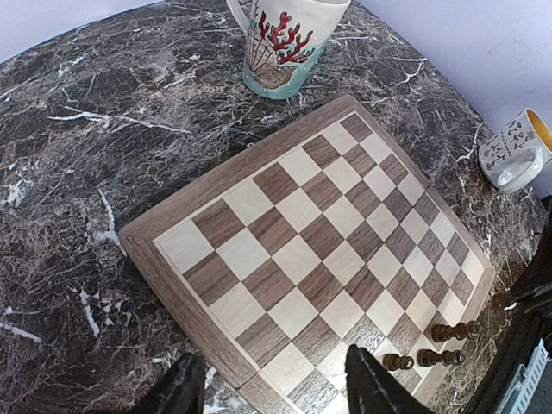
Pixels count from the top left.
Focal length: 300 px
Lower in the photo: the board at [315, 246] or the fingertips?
In the photo, the fingertips appear lower than the board at [315, 246].
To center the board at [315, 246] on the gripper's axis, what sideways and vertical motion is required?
In the gripper's own frame, pointing the fingers straight at the board at [315, 246] calls for a shift of 35 millimetres to the right and 38 millimetres down.
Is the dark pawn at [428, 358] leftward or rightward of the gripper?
Right, no doubt.
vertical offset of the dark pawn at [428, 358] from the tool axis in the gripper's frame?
The gripper's vertical error to the dark pawn at [428, 358], expressed in its own frame, is 114 millimetres down.
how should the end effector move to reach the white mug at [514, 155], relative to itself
Shift 352 millimetres to the right, 26 millimetres up and 264 millimetres forward.
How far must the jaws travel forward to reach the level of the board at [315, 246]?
142 millimetres ahead.
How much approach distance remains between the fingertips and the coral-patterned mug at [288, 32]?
223 millimetres or so.
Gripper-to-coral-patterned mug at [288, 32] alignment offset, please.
About 15 millimetres to the right and 137 millimetres up.
